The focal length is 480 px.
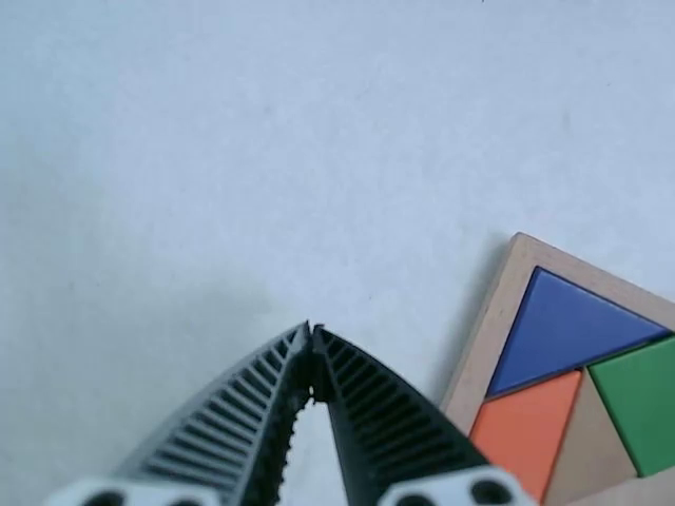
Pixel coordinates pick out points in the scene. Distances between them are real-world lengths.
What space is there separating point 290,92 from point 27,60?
10.7cm

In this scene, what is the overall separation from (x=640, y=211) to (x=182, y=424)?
177 millimetres

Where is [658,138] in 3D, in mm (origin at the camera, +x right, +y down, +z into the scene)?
(128, -47, 191)

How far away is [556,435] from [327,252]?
9.4cm

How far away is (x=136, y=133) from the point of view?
184 mm

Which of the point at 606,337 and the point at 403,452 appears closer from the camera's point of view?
the point at 403,452

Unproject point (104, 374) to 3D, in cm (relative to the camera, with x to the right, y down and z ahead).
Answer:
(-7.6, 3.8, 15.6)

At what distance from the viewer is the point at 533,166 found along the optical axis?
0.607 ft

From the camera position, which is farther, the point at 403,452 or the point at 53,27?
the point at 53,27

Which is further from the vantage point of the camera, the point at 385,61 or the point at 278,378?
the point at 385,61

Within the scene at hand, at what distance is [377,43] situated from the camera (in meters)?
0.201

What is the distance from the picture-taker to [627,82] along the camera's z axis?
19.8 centimetres

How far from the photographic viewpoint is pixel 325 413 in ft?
0.507

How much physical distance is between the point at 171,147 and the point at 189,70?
3.6 cm

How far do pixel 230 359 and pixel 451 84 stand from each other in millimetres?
138

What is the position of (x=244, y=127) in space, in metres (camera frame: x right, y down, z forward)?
(-0.037, -0.051, 0.186)

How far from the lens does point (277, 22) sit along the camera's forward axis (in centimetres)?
20.2

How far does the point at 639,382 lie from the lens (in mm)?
150

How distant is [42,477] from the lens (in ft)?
0.478

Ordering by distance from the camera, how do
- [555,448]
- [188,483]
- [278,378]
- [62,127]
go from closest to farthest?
[188,483] → [278,378] → [555,448] → [62,127]

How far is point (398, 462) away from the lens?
0.267 ft

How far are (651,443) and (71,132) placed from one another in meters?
0.227

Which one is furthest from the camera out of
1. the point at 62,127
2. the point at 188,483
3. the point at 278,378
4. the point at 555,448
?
the point at 62,127
